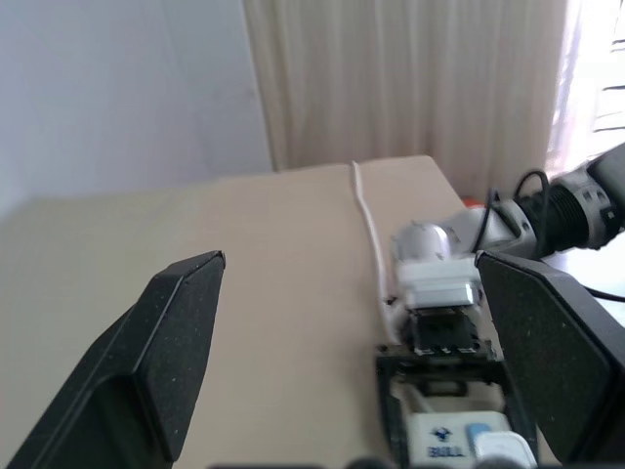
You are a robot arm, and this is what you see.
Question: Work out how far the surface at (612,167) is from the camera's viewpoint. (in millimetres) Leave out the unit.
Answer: 304

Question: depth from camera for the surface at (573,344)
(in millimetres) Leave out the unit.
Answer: 66

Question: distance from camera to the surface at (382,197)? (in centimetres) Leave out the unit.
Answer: 57.1

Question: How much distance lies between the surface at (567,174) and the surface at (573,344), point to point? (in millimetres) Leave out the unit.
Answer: 318

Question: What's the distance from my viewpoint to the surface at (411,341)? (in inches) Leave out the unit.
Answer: 10.1

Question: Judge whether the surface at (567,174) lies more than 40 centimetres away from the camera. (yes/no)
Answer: no

